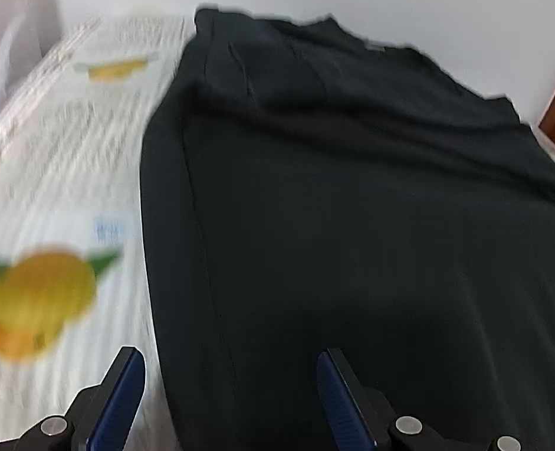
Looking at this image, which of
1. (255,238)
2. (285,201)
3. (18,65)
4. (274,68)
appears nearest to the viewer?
(255,238)

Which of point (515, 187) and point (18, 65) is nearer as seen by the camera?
point (515, 187)

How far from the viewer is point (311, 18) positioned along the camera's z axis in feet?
1.634

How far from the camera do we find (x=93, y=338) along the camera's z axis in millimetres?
131

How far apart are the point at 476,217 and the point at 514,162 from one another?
180 millimetres

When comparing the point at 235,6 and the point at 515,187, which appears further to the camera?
the point at 235,6

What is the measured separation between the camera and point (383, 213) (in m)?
0.225

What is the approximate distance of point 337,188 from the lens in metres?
0.232

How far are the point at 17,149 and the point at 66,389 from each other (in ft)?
0.571

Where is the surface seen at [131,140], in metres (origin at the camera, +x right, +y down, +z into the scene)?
(-0.096, -0.059, 0.227)

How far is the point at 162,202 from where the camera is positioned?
0.586 feet

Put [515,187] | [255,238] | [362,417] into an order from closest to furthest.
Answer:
[362,417], [255,238], [515,187]

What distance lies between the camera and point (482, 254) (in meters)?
0.224

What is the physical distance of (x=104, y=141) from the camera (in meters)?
0.220

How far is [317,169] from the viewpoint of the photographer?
0.793ft

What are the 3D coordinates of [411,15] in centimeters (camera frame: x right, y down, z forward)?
(23.2, -35.1, 50.5)

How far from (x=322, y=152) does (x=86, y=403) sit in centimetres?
22.5

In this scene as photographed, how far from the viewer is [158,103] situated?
0.796ft

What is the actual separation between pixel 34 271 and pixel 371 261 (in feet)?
0.563

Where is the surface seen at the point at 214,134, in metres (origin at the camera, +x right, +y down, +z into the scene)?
(-0.041, -0.063, 0.240)

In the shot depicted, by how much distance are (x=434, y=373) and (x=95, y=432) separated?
142mm

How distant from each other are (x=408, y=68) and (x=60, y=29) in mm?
523

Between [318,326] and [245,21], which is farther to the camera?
[245,21]
